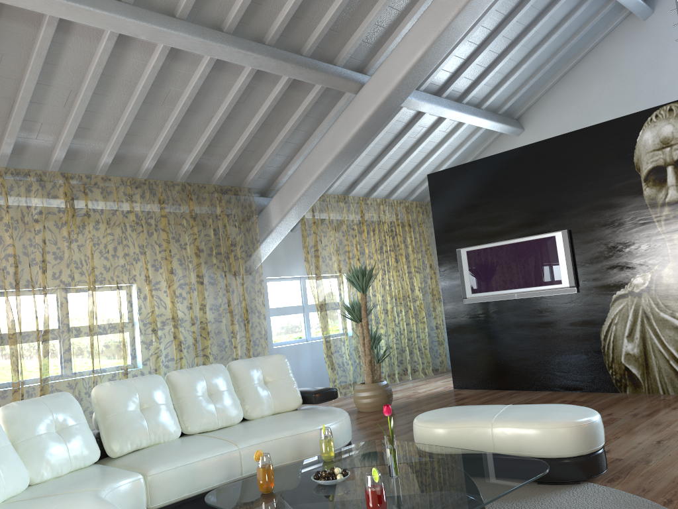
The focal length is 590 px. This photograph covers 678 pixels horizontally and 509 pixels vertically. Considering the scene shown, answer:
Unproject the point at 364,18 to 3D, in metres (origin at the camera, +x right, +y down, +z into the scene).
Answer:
(0.23, -2.17, 5.40)

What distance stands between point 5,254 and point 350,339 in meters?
7.30

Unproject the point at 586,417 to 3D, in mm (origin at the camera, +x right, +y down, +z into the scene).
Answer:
(1367, 896, 3236)

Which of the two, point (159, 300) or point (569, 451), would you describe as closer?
point (569, 451)

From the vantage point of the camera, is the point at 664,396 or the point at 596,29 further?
the point at 596,29

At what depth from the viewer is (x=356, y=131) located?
587 cm

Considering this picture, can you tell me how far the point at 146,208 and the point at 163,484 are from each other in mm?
8401

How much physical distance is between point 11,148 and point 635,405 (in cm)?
568

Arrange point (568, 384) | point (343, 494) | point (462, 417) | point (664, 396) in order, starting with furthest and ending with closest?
point (568, 384), point (664, 396), point (462, 417), point (343, 494)

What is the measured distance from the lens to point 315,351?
323 inches

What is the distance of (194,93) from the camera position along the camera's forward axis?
5.23 meters

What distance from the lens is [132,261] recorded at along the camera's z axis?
1015 cm

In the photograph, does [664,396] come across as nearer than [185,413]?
No

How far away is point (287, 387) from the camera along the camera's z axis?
13.9 ft

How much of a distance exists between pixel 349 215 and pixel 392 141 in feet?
22.3

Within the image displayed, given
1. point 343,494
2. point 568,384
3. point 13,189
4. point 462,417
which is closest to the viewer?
point 343,494

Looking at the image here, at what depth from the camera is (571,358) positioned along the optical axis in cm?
595

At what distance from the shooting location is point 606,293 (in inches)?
224

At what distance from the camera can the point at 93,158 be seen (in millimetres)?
5481

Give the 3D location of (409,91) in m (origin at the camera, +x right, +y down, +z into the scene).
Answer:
(0.68, -1.57, 5.65)

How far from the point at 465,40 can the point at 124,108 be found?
3527mm

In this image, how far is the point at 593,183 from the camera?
5.77 meters

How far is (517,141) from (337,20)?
12.6 feet
